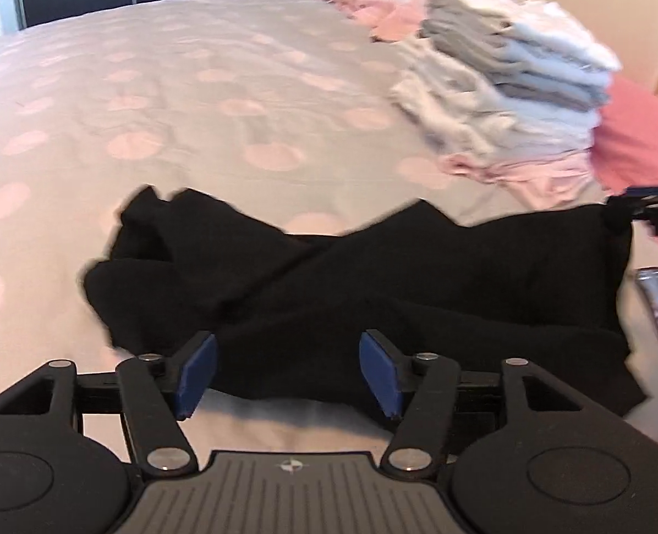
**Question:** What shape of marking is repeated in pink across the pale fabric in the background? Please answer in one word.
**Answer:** Dots

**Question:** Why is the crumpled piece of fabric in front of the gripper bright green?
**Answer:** The crumpled piece of fabric is black, not bright green.

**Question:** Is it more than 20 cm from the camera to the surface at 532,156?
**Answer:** yes

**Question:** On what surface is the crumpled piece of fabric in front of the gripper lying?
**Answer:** On a bed.

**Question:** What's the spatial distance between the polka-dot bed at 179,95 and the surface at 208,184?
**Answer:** 26.5 cm

